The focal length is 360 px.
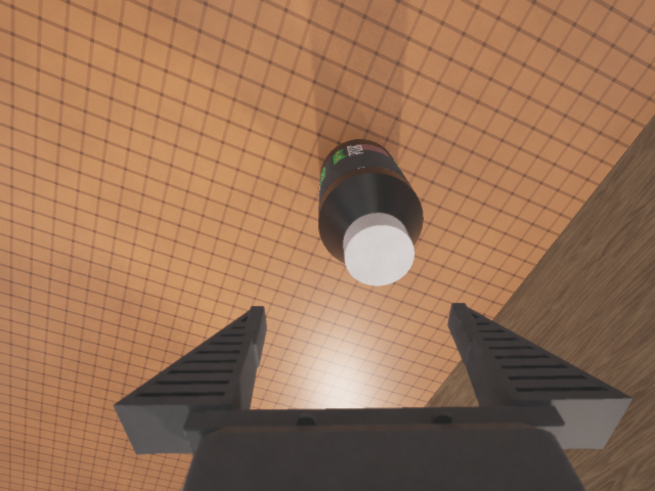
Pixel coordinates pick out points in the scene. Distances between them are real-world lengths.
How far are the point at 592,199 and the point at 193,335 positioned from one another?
738 mm

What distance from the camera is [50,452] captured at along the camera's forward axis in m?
0.396

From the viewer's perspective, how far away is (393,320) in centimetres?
31.4

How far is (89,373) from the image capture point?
341 millimetres

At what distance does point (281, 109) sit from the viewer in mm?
233

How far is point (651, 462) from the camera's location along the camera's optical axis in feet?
1.527

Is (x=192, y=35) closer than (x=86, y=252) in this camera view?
Yes

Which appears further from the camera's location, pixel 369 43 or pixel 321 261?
pixel 321 261

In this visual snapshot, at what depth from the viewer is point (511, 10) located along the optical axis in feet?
0.683

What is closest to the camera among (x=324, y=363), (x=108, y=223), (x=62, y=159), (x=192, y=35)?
(x=192, y=35)

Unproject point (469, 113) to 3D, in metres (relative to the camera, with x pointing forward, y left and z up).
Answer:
(0.234, -0.091, 0.085)

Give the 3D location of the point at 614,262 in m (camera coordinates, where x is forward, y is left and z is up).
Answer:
(0.604, -0.476, -0.028)

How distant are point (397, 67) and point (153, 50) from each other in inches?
5.77

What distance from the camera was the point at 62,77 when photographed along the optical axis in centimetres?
22.3

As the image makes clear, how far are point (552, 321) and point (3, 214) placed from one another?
794mm

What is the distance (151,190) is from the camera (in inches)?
10.13

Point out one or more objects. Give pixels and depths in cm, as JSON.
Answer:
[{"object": "bottle", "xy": [368, 212], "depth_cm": 16.3}]

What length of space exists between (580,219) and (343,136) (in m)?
0.660
